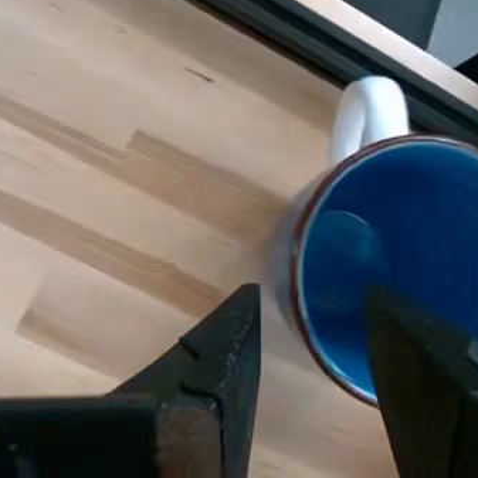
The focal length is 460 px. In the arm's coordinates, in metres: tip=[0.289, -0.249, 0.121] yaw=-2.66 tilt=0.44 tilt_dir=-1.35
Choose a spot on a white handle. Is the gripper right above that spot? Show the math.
White handle: pixel (368, 109)
Spot straight below the gripper: (299, 292)
Offset right in the image: about 0.030 m
Offset up in the image: about 0.063 m
Image right, in the arm's axes = (cos(yaw), sin(yaw)) = (cos(-2.66), sin(-2.66)) = (-0.886, -0.463)
Image up, in the arm's axes = (-sin(yaw), cos(yaw)) = (0.463, -0.886)
Move = offset right * image right + offset up * image up = 0.030 * (-0.886, -0.463) + 0.063 * (0.463, -0.886) = (0.003, -0.070) m
New position = tip + move = (0.289, -0.249) + (0.003, -0.070) = (0.292, -0.319) m
Distance to move = sqrt(0.003^2 + (-0.070)^2) = 0.070 m
Lined up (within 0.02 m)? 0.070 >= 0.02, so no
